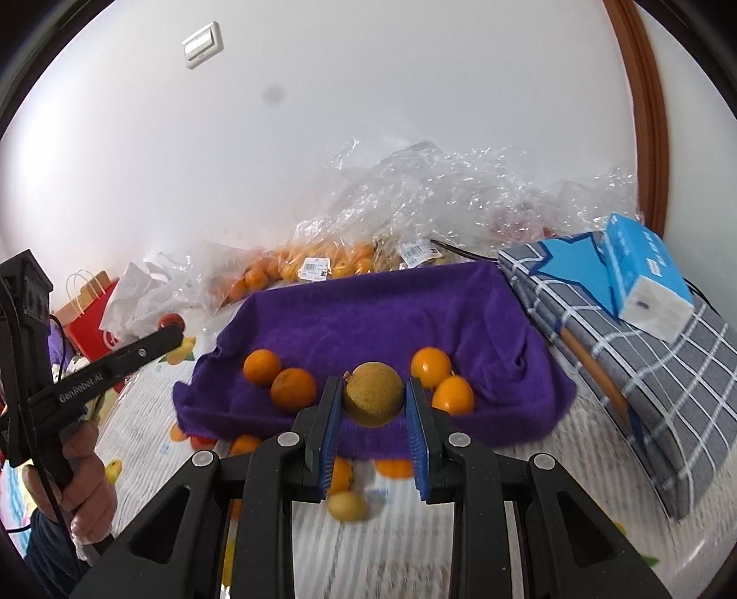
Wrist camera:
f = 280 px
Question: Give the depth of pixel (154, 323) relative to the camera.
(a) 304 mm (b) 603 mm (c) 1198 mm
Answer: (a)

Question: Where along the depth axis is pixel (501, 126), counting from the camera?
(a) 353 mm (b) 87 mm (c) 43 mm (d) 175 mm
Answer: (a)

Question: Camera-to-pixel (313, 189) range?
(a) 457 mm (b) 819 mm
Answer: (a)

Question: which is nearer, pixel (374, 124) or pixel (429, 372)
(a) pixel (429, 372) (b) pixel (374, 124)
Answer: (a)

